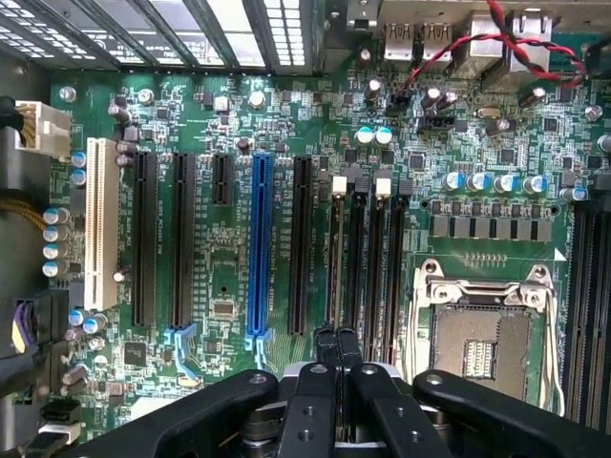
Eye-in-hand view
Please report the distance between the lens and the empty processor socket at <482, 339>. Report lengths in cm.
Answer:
It's about 19.3 cm away.
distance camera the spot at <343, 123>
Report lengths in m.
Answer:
It's about 0.193 m away.
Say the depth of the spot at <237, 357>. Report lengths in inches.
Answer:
About 7.9 in.
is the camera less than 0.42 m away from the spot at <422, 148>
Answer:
yep
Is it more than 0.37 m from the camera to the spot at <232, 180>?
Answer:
nope
